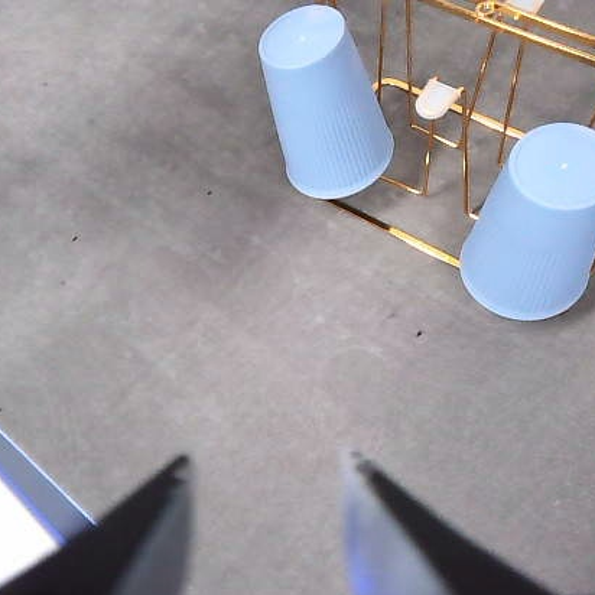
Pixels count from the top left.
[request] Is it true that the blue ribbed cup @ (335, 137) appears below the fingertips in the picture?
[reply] No.
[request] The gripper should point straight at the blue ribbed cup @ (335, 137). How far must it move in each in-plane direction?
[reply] Right: 3.7 cm / up: 4.4 cm.
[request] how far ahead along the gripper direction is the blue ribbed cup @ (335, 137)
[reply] 34.6 cm.
